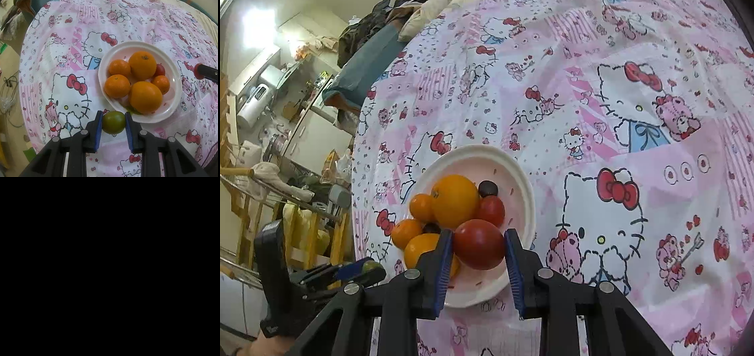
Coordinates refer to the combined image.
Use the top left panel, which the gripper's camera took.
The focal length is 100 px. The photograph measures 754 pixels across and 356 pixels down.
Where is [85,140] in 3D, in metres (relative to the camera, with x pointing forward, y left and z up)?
(0.072, 0.020, -0.044)

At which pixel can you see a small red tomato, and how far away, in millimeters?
(160, 69), 195 millimeters

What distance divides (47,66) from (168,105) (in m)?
0.281

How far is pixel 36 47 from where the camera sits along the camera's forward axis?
20.4cm

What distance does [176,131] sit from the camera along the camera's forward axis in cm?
16.3

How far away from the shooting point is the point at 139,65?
175mm

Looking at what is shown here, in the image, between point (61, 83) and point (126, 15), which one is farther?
point (126, 15)

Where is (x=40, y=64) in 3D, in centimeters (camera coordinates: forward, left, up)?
(19.0, 17.2, 6.0)

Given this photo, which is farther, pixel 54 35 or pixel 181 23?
pixel 181 23

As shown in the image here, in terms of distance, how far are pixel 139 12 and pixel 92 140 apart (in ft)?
1.557

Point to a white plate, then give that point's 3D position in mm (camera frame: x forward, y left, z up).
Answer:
[177, 79], at (194, -170, 22)

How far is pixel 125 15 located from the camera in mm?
266

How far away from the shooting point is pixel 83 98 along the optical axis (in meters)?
0.165

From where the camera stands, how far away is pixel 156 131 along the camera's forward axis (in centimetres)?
16.9

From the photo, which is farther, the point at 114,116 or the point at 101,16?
the point at 101,16

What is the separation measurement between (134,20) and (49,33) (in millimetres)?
284

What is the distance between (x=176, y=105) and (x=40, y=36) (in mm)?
412

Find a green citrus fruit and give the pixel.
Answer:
(113, 122)

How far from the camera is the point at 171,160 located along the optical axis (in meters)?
0.041

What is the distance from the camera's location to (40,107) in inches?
6.36
